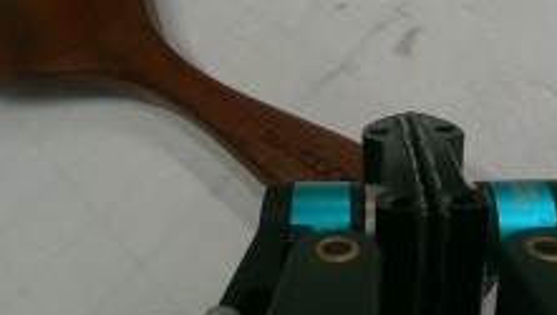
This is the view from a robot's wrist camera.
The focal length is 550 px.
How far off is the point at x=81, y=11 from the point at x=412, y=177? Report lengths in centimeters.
12.3 cm

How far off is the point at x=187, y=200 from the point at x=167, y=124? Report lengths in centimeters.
2.5 cm

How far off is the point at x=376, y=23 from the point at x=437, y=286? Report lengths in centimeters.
8.6 cm

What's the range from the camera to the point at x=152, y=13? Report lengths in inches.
6.7 in

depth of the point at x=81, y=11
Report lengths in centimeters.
16.7 cm

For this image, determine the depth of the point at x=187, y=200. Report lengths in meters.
0.134 m

